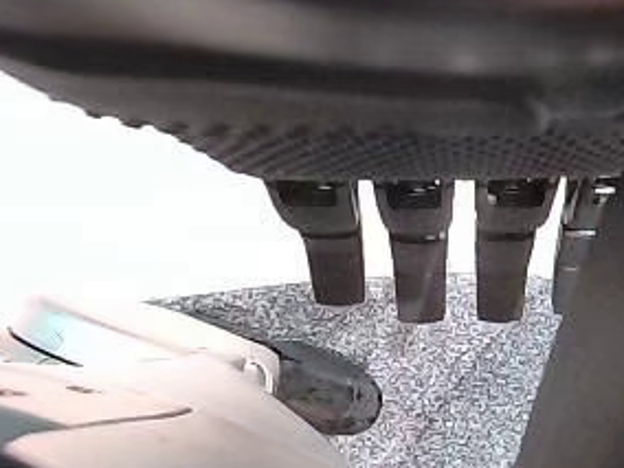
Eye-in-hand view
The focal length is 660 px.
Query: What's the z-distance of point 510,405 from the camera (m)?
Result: 0.581m
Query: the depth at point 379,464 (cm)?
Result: 58.7cm
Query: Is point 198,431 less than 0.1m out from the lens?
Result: yes
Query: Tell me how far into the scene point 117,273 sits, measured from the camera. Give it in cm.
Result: 61.6cm
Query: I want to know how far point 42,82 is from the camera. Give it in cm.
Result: 7.3cm
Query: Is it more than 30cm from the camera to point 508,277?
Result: no
